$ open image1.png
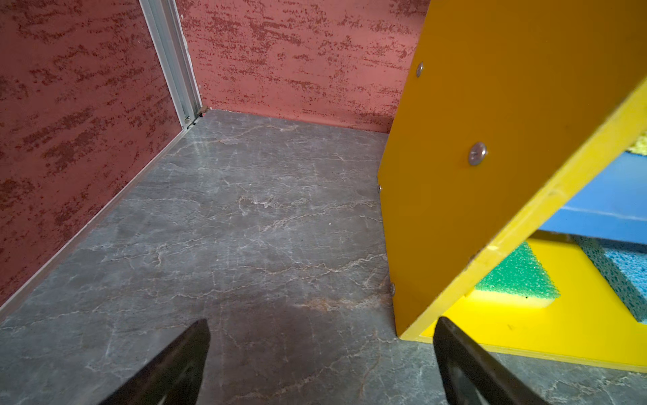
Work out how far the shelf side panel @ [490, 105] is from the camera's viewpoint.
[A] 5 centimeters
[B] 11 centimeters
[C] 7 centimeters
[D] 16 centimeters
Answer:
B
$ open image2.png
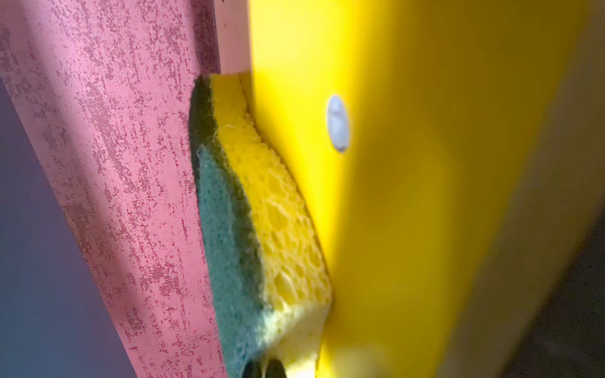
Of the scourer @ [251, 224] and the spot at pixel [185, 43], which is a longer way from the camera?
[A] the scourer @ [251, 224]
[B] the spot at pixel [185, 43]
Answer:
B
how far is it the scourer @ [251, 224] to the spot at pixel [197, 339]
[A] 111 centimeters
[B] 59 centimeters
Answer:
B
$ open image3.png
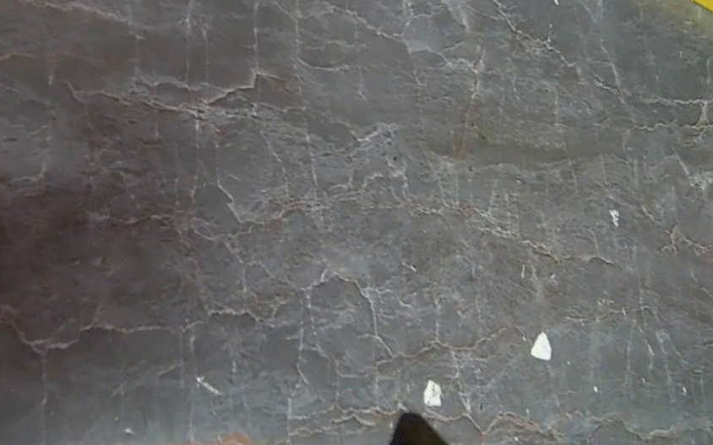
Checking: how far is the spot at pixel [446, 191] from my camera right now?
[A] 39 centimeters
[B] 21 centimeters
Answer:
B
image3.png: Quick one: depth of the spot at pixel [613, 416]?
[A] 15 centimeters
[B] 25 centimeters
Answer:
B
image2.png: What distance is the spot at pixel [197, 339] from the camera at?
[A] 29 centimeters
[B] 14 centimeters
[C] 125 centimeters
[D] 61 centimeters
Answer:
D
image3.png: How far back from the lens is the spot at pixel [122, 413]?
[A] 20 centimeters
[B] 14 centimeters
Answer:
B
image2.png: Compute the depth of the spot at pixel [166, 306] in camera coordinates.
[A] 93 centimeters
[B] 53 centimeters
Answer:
B
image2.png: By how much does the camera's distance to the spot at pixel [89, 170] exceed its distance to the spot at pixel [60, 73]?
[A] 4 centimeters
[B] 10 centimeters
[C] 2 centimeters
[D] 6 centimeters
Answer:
D
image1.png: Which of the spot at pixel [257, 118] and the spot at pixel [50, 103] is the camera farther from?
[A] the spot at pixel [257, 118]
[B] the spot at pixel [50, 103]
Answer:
A
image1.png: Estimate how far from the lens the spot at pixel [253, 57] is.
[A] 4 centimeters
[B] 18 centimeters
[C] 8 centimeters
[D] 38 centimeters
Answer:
D
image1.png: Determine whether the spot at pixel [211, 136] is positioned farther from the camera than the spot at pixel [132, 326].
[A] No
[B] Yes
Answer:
B
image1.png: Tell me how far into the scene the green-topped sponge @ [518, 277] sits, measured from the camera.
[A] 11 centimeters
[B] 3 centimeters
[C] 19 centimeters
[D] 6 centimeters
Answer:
C
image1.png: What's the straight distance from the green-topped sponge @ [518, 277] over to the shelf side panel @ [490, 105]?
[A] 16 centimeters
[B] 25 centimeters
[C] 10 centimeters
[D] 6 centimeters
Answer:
A
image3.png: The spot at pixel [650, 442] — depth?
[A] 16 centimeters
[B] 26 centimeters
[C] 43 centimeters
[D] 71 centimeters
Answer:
B
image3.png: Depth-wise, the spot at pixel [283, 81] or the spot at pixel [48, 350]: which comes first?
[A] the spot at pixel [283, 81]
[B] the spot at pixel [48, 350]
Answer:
B
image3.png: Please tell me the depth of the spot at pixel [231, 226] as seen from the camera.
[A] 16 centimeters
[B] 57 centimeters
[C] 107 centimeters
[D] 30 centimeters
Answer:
A
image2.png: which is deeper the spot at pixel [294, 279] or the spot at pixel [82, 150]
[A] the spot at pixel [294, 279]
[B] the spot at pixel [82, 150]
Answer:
B
